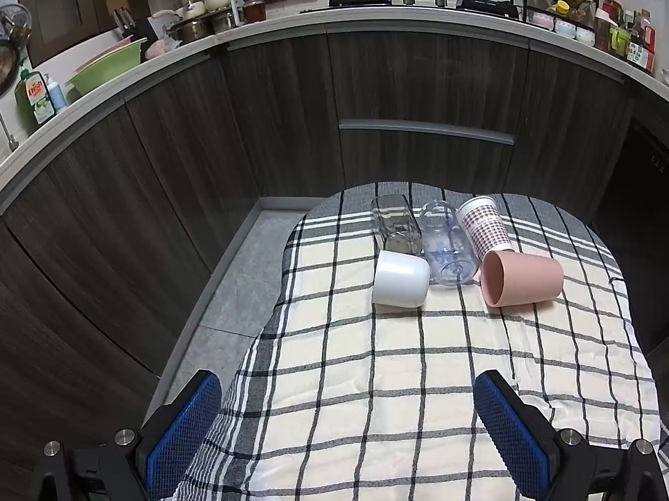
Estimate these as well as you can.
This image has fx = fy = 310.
- On which side should I place a label so it sits over the patterned paper cup near 479,216, right or left?
= right
- Reading the objects left to right like words in a sentence, does the white cup near 401,274 come before or after the pink cup near 512,277?
= before
